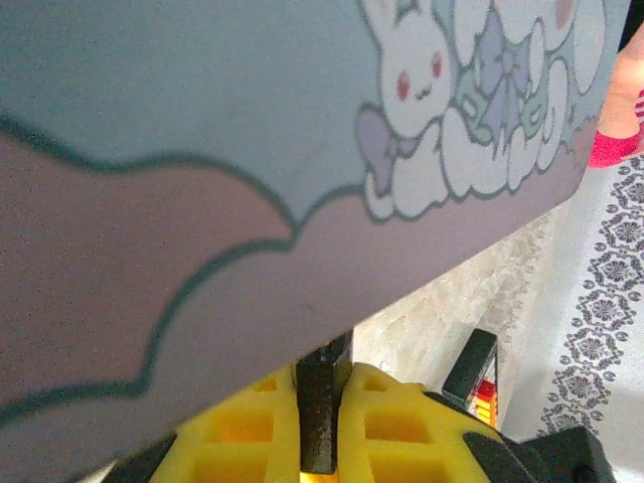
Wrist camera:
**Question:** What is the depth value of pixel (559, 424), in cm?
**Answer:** Around 58.6 cm

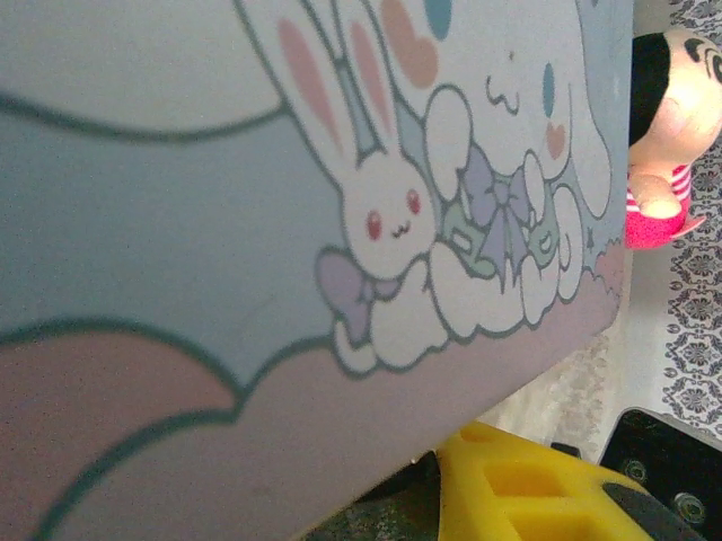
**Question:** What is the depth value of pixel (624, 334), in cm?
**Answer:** Around 54.9 cm

